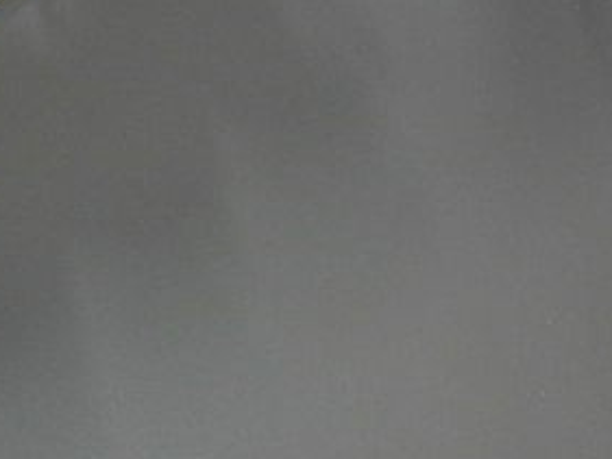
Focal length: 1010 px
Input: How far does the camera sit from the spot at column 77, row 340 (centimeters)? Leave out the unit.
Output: 38.3
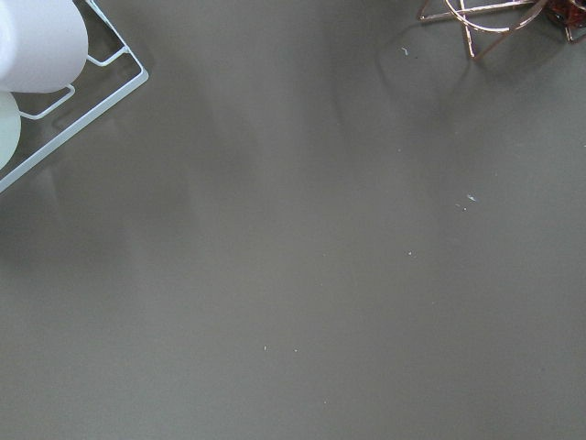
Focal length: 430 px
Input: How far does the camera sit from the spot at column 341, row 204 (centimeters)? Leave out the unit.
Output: 37.4
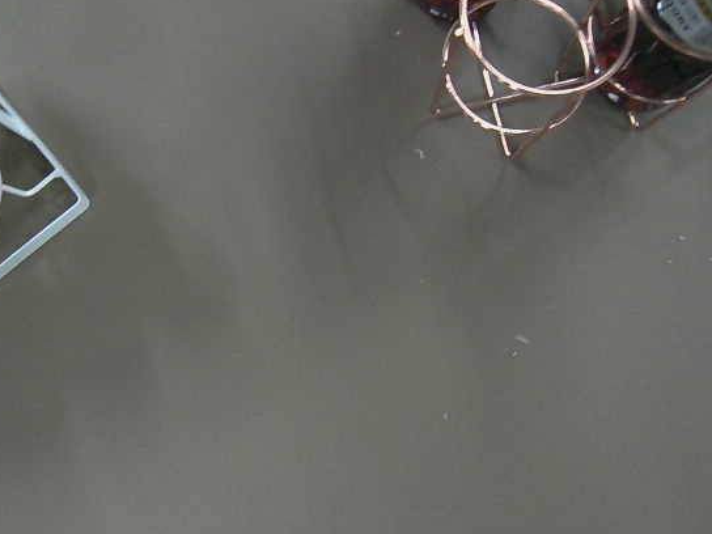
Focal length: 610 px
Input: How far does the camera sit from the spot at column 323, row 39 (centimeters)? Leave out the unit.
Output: 42.3
